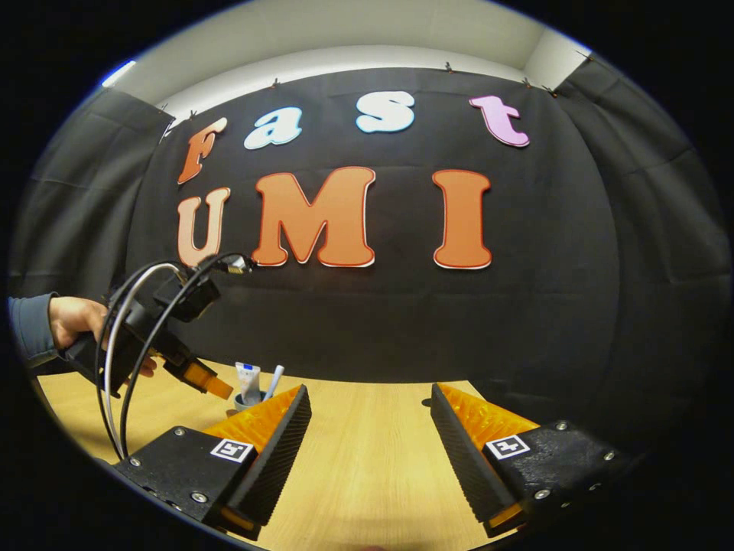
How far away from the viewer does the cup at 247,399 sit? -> Around 36 cm.
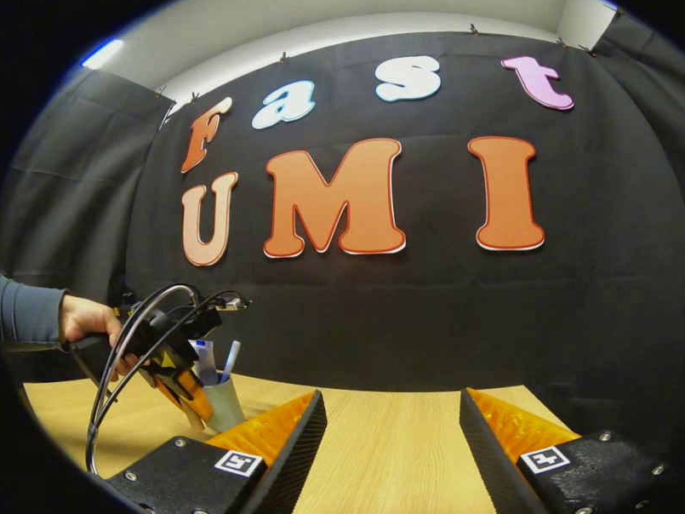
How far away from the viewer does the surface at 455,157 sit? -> Around 56 cm.
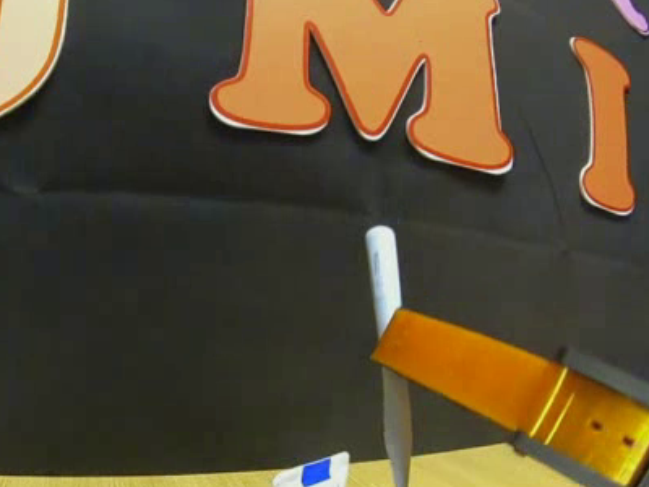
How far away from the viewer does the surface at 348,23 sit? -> Around 54 cm.
